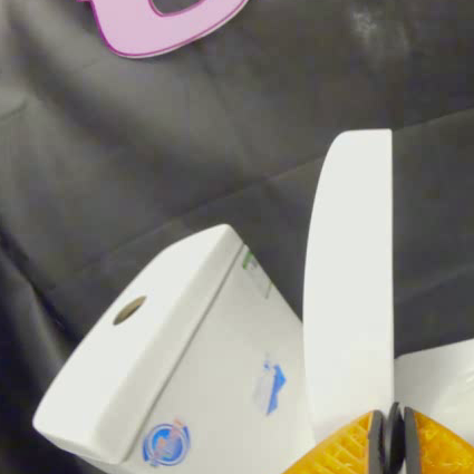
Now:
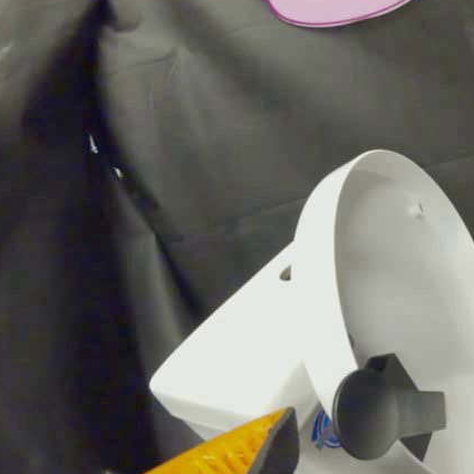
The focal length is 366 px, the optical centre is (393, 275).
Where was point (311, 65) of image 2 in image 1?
[145, 95]
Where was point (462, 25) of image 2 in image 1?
[294, 28]
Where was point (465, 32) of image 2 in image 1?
[293, 35]
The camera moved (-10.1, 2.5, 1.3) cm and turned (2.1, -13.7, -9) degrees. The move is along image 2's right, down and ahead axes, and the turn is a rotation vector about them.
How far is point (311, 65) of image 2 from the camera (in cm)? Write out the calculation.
Same point in image 1: (145, 95)
Lens distortion: too large to triangulate
Depth ~ 49.0 cm
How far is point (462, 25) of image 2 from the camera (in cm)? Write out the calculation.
Same point in image 1: (294, 28)
Lens distortion: too large to triangulate
Depth ~ 47.2 cm
